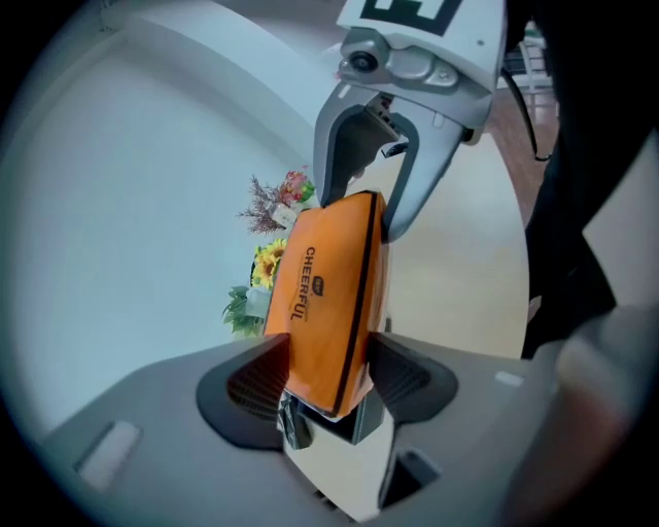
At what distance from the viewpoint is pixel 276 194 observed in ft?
1.769

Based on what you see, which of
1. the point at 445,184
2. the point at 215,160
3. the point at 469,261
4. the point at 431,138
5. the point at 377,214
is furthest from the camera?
the point at 215,160

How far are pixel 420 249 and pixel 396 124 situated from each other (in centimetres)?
27.5

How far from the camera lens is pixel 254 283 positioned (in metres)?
0.448

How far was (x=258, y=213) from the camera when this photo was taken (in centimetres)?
50.3

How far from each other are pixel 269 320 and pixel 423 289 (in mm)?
276

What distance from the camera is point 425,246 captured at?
295mm

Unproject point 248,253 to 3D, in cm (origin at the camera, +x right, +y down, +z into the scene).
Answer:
(-45.3, -3.6, 80.5)

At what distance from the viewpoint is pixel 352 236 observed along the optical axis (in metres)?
0.105

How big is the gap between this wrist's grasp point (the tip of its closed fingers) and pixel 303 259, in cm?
6.0

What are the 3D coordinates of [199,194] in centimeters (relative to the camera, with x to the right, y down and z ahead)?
(-64.6, -32.7, 59.8)

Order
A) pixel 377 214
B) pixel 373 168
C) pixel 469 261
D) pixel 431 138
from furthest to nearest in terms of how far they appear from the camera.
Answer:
pixel 373 168
pixel 469 261
pixel 377 214
pixel 431 138

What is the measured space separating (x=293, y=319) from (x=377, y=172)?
556mm

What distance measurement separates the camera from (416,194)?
9.1 cm

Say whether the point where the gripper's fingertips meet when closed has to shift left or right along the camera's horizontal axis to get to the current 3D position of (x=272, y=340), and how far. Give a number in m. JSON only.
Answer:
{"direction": "left", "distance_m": 0.042}

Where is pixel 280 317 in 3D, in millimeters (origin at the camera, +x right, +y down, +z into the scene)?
(-35, 41, 104)

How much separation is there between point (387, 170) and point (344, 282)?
0.509 meters

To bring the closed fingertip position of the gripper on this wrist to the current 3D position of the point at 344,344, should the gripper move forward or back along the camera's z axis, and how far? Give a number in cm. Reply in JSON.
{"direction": "back", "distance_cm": 2.6}

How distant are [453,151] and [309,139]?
3.404 feet

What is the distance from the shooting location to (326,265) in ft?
0.357

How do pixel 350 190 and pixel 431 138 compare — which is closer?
pixel 431 138

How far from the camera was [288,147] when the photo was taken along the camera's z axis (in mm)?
905

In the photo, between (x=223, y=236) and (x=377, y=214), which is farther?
(x=223, y=236)

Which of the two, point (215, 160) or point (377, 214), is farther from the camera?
point (215, 160)

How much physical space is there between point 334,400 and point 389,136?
0.710 feet

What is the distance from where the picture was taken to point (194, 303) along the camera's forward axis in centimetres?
61.3

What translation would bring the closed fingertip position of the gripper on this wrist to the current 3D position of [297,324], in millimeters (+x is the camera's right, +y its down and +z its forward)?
(-30, -10, -12)
